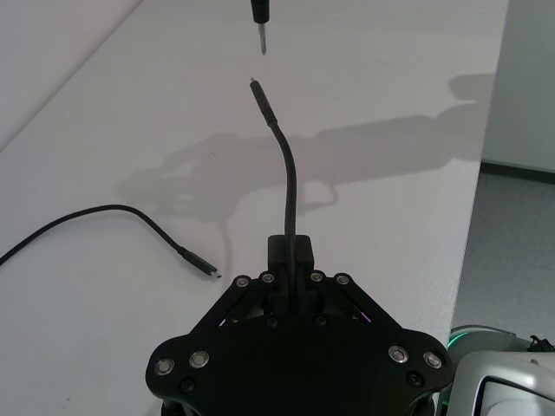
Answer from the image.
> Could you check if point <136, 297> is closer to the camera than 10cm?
no
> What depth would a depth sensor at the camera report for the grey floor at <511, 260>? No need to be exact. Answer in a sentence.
From the lens, the grey floor at <511, 260> is about 124cm away.
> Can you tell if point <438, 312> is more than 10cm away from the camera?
yes
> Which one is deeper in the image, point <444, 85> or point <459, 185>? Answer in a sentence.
As for point <459, 185> and point <444, 85>, the farther away is point <444, 85>.
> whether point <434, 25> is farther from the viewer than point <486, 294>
no
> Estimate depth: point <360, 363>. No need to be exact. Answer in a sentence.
Measured from the camera, point <360, 363> is 10cm away.
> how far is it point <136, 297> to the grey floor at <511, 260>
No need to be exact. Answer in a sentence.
The actual distance between point <136, 297> and the grey floor at <511, 260> is close to 138cm.
